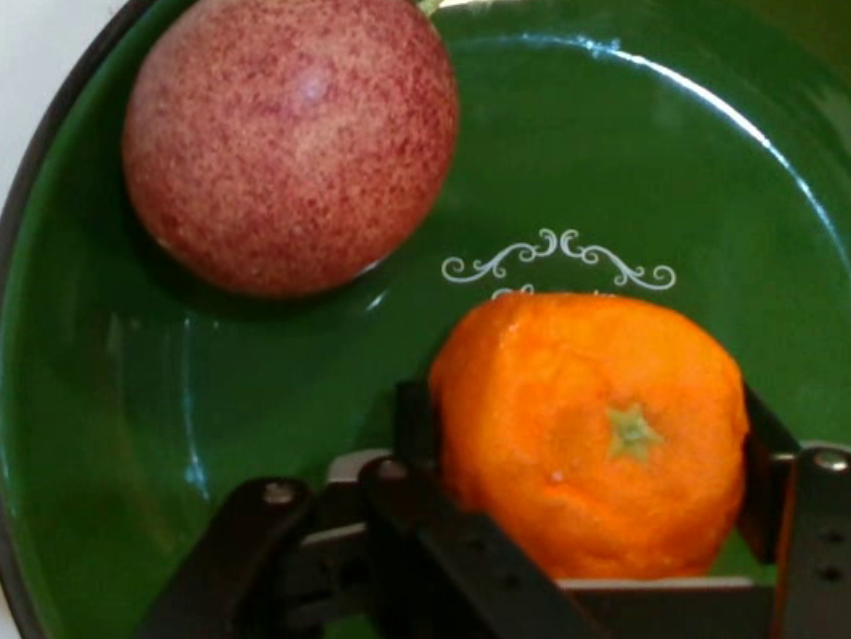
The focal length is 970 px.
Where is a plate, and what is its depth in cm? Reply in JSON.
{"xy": [681, 113], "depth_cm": 23.5}
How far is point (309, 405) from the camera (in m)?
0.211
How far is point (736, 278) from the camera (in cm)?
22.7
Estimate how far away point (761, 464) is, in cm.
14.8
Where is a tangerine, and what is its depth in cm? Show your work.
Pixel: (599, 435)
Edges: (440, 435), (747, 435)
Span in pixels = 747 − 440 = 307 px
True span ≈ 4.9 cm
Depth = focal length × true span ÷ span in pixels = 970 × 4.9 ÷ 307 = 15.5 cm
